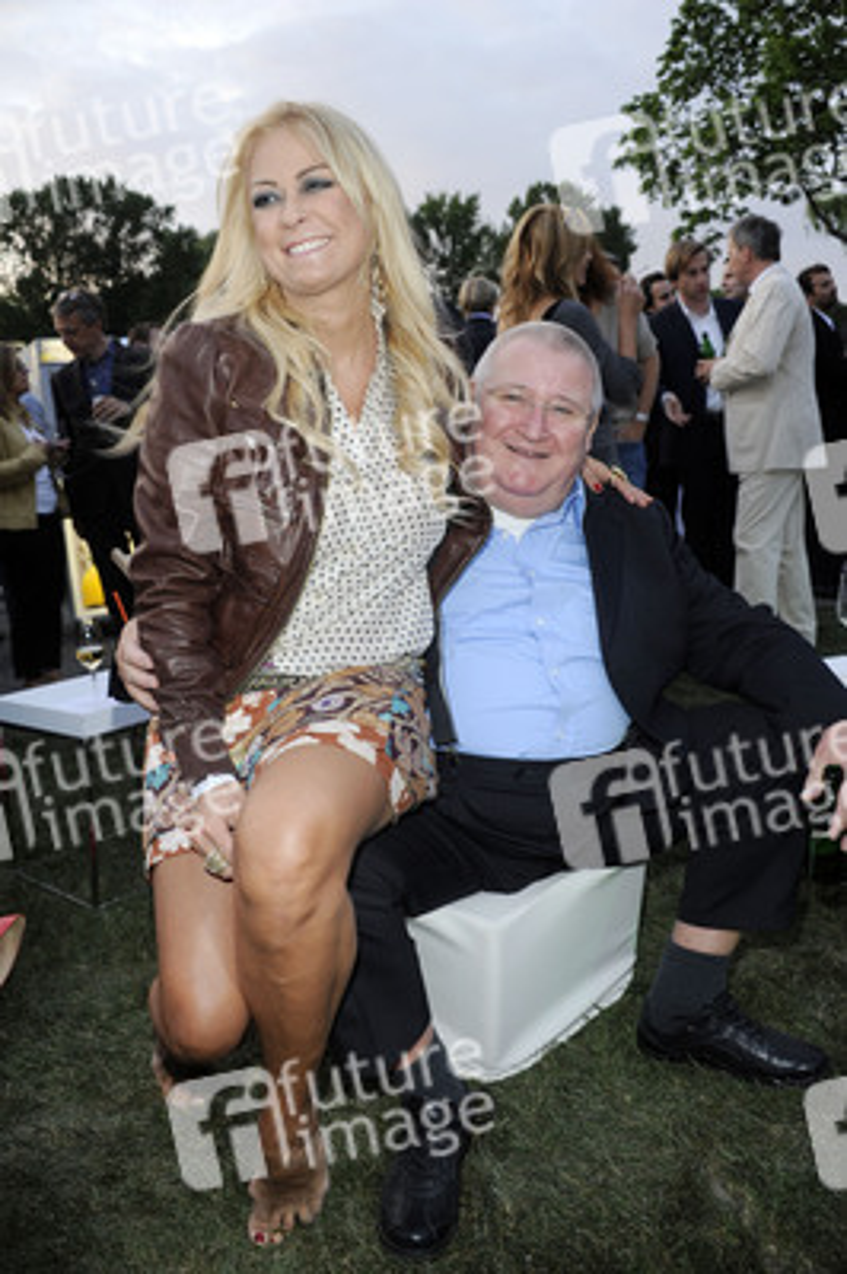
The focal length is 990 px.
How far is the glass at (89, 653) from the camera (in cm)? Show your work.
Endpoints: (90, 617), (90, 680)
True size ≈ 15.4 cm
Apparent size = 680 − 617 = 63 px
Depth = focal length × true size / apparent size = 990 × 15.4 / 63 = 242.0 cm
